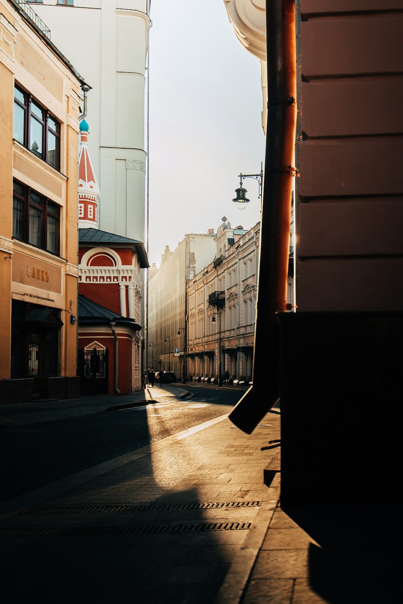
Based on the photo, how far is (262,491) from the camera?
593 centimetres

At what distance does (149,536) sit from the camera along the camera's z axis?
4.55m

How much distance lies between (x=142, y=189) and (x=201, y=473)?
143 ft

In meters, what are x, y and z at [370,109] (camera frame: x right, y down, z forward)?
(1.38, -1.57, 5.47)

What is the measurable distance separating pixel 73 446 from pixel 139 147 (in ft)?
134

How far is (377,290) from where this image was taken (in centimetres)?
538

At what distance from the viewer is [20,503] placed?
609cm

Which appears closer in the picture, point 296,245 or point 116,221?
point 296,245

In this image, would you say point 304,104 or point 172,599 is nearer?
point 172,599

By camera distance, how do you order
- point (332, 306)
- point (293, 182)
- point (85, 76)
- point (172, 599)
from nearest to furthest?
point (172, 599), point (332, 306), point (293, 182), point (85, 76)

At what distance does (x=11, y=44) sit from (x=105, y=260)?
18.5 metres

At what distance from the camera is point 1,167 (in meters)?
19.5

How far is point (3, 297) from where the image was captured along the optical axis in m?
19.3

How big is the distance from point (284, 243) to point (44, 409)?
14.2m

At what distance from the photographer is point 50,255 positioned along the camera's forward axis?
23502 millimetres

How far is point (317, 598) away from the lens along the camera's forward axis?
9.55 feet

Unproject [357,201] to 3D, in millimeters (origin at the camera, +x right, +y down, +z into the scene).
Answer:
(1255, -812, 5448)

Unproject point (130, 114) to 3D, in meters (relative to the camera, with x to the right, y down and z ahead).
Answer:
(-5.08, -13.43, 48.20)

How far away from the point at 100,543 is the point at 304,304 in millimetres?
2378

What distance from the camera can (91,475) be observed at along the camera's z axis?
7.64m

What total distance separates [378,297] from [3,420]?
1177 cm

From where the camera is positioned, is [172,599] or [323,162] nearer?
[172,599]

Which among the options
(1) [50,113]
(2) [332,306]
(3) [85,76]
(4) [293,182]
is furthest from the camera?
(3) [85,76]
